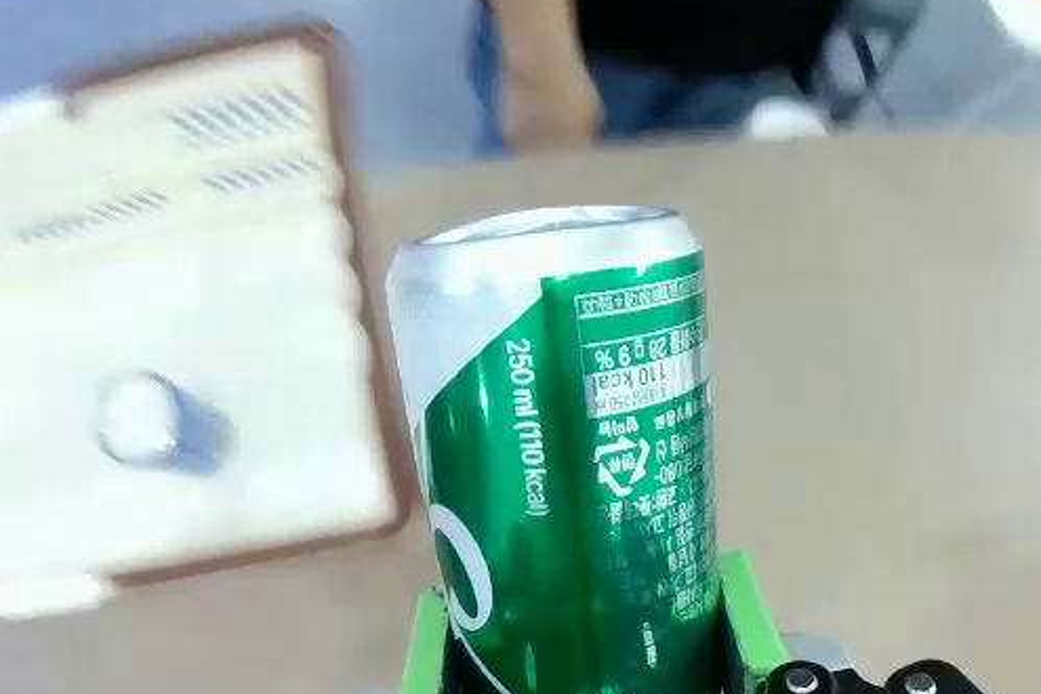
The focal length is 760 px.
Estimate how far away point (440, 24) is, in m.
1.47
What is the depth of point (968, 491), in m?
0.60
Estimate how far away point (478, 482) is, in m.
0.11
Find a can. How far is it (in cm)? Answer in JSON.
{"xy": [549, 327], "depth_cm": 10.2}
